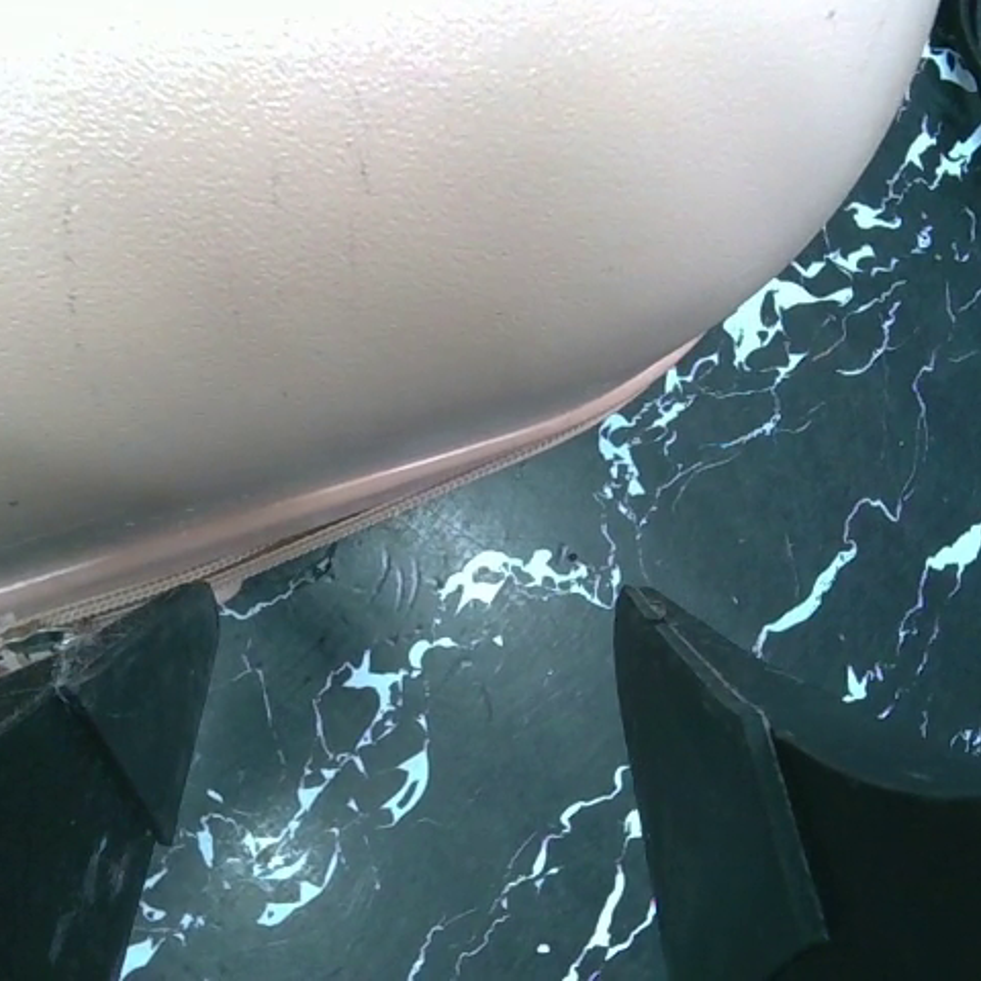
### How far must I push the gripper forward so the fingertips line up with the zipper track (inches)? A rough figure will do.
1 inch

### To grab the zipper track, do I steer left or right?
A: right B: left
B: left

